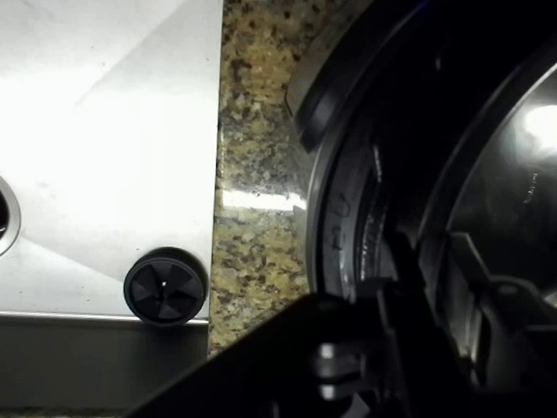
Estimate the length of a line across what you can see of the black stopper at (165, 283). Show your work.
Real size ≈ 8.3 cm
Edges: (165, 247), (165, 325)
Size in pixels = 325 − 247 = 78 px
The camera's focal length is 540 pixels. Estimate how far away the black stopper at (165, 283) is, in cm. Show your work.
Distance = focal length × real size ÷ size in pixels = 540 × 8.3 ÷ 78 = 57.5 cm
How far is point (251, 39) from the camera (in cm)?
36.0
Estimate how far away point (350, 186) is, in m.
0.186
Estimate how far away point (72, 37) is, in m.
0.490
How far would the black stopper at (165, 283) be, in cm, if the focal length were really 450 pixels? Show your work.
Distance = focal length × real size ÷ size in pixels = 450 × 8.3 ÷ 78 = 47.9 cm
